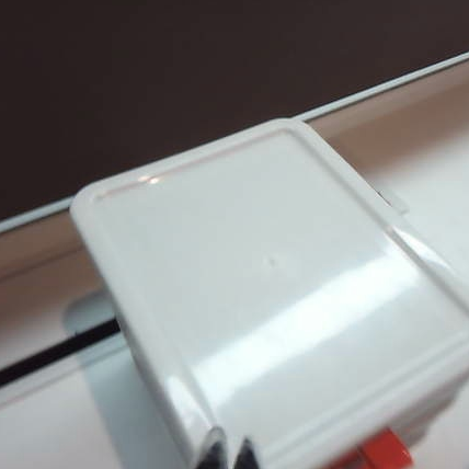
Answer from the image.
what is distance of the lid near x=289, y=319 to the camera Approximately 19.8 cm
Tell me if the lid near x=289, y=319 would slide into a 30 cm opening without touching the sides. Yes
